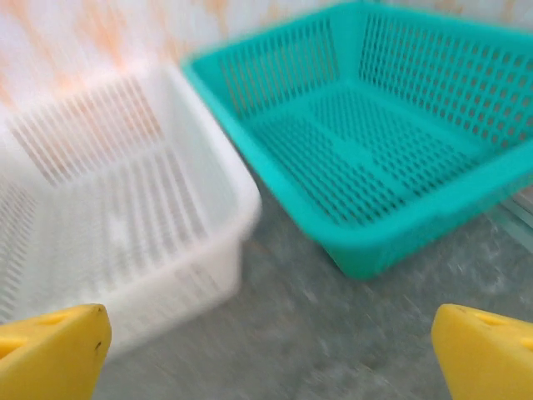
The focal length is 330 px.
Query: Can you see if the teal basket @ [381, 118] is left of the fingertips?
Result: no
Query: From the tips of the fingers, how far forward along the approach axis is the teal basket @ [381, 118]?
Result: Ignoring sideways offset, the teal basket @ [381, 118] is ahead of the fingertips along the tool axis by 33.7 centimetres.
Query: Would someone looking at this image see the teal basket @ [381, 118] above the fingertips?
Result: Yes.
